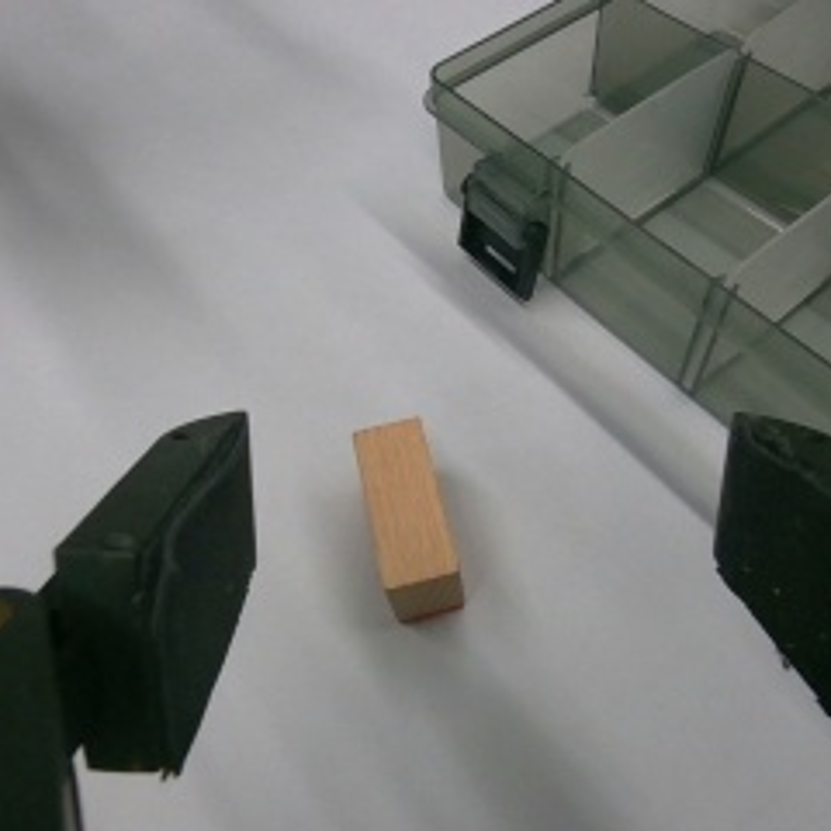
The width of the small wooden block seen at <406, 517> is 0.014 m.
